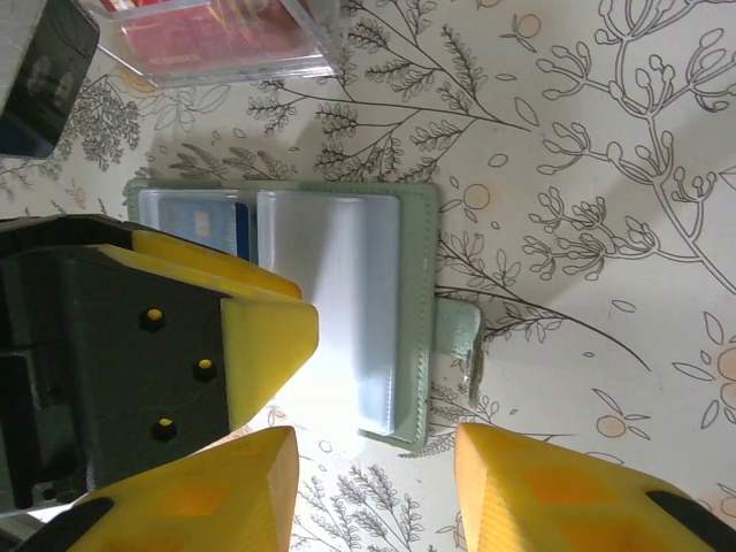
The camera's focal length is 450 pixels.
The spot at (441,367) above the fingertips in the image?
yes

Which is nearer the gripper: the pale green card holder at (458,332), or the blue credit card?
the pale green card holder

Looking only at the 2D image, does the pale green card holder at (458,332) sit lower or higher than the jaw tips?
higher

